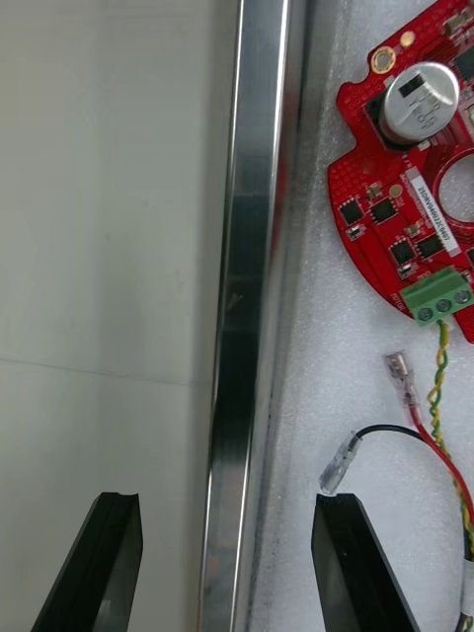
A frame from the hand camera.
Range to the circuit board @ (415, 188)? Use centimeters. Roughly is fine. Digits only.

11

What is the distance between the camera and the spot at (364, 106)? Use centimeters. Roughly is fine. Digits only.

10

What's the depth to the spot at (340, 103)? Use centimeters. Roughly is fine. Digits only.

11

